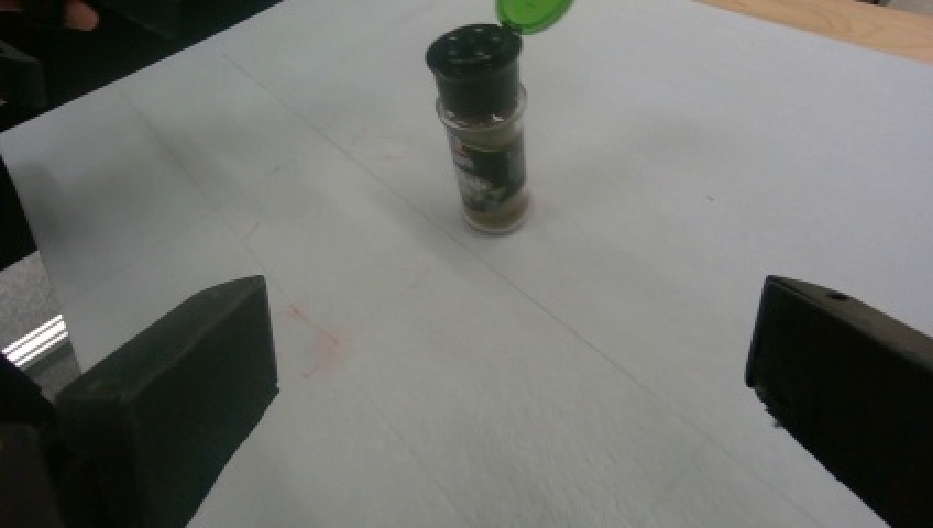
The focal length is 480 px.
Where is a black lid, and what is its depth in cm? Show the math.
Position in the image: (474, 53)
Endpoints: (432, 69), (518, 69)
Span in the image = 518 - 432 = 86 px
Physical span ≈ 3.6 cm
Distance from the camera = focal length · physical span / span in the image = 480 · 3.6 / 86 = 20.1 cm
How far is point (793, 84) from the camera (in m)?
0.312
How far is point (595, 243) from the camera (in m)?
0.261
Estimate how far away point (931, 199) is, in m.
0.247
